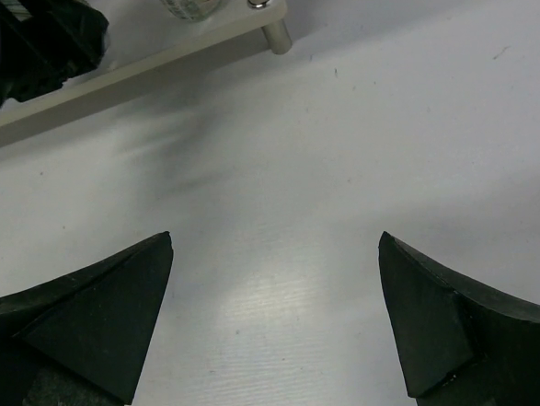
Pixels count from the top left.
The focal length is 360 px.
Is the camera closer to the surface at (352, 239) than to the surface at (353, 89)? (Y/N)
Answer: Y.
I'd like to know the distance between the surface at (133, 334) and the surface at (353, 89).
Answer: Approximately 30 cm.
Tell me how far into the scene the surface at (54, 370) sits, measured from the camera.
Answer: Approximately 8 cm.
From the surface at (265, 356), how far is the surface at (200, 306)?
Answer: Approximately 7 cm.
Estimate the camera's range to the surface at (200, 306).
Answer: Approximately 32 cm.
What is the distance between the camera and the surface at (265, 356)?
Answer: Approximately 29 cm.
